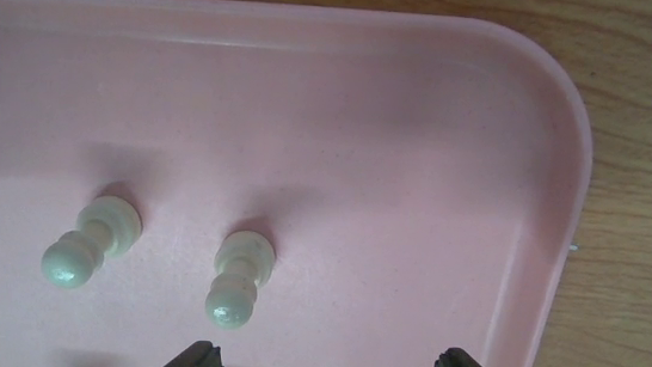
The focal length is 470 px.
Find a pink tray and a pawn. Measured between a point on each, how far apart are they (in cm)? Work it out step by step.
Pink tray: at (406, 152), depth ≈ 11.7 cm
Pawn: at (109, 227), depth ≈ 11.8 cm
Offset in the image plane ≈ 7.7 cm
Depth offset = 11.8 − 11.7 = 0.1 cm
Total distance = √(offset in the image plane² + depth offset²) = √(7.7² + 0.1²) = 7.7 cm
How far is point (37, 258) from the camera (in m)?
0.136
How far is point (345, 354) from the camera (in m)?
0.142
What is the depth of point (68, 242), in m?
0.107
